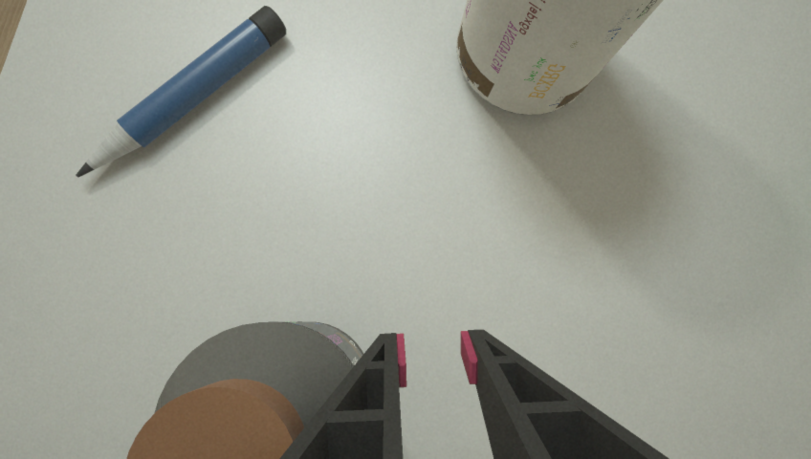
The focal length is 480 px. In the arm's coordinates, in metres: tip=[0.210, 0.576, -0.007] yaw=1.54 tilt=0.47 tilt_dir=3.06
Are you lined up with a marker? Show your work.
Marker: at (188, 87)
Where the gripper would land: (410, 333)
Gap right in the picture ≈ -0.091 m
Gap up in the picture ≈ 0.107 m
Picture right, in the arm's axes = (cos(yaw), sin(yaw)) = (cos(1.54), sin(1.54)) = (0.031, 1.000)
Picture up, in the arm's axes = (-sin(yaw), cos(yaw)) = (-1.000, 0.031)
Move = gap right × picture right + gap up × picture up = -0.091 × (0.031, 1.000) + 0.107 × (-1.000, 0.031) = (-0.110, -0.088) m
Goal = tip + move = (0.210, 0.576) + (-0.110, -0.088) = (0.100, 0.488) m
Distance to move = √((-0.110)² + (-0.088)²) = 0.141 m
Lined up (within 0.02 m)? 0.141 ≥ 0.02, so no
